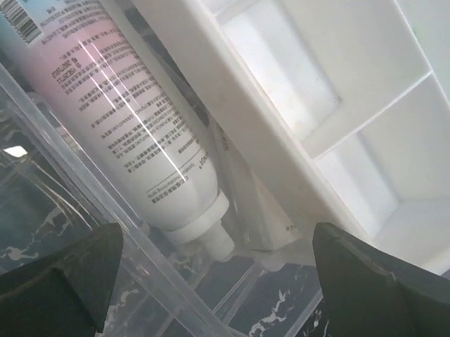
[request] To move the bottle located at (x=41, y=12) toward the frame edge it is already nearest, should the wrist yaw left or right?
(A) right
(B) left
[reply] (A) right
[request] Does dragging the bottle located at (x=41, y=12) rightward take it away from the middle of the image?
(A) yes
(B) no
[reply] (B) no
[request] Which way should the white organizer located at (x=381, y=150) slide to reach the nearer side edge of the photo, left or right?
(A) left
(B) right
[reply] (B) right
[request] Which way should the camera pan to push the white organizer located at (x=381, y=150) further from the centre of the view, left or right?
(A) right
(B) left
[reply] (B) left
